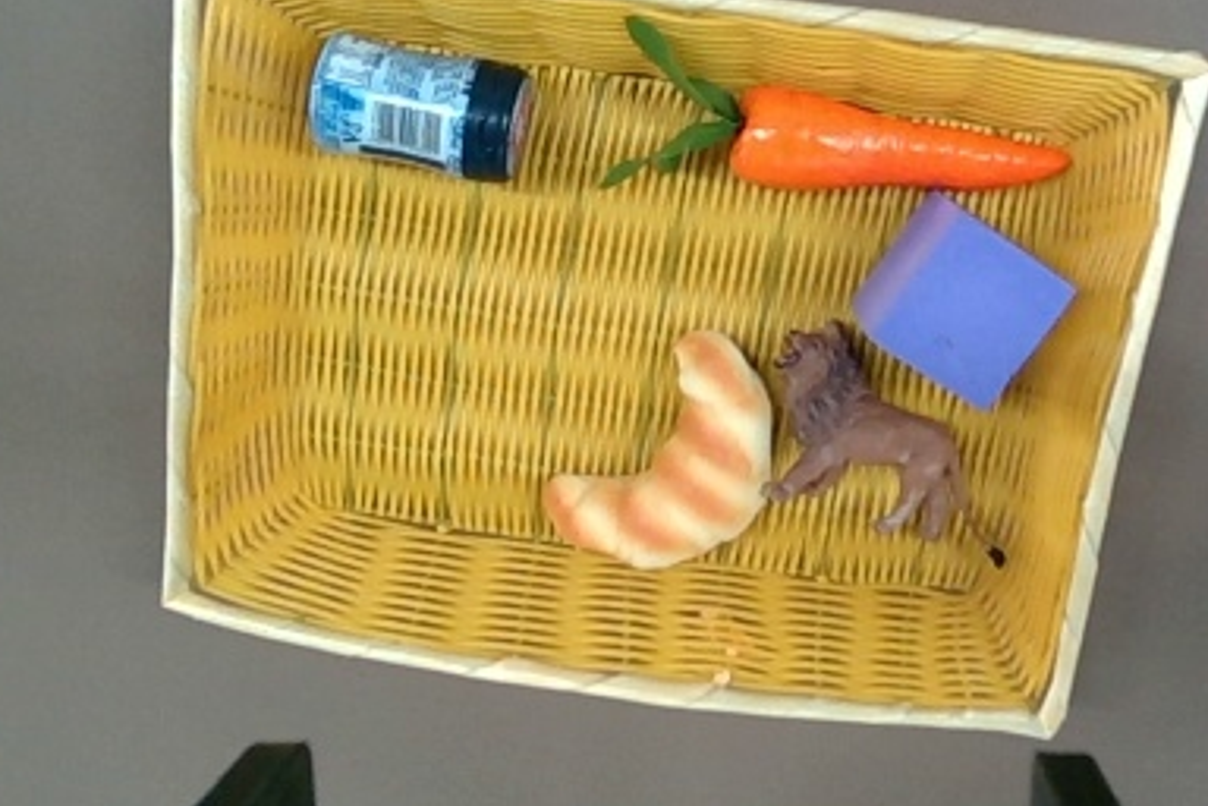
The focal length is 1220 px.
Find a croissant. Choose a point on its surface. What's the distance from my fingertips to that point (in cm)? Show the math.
Where the fingertips would meet: pixel (686, 779), depth ≈ 16.4 cm
Croissant: pixel (655, 517), depth ≈ 52.6 cm
Forward = object depth - fingertip depth = 52.6 - 16.4 = 36.2 cm
Right of the fingertips ≈ -3.7 cm
Down from the fingertips ≈ 1.9 cm
Distance = sqrt(forward^2 + right^2 + down^2) = sqrt(36.2^2 + (-3.7)^2 + 1.9^2) = 36.4 cm
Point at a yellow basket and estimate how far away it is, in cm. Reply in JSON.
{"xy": [404, 344], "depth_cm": 54.3}
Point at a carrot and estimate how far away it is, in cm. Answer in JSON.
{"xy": [797, 140], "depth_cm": 48.8}
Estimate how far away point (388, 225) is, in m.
0.529
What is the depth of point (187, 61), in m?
0.456
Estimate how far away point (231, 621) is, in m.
0.512
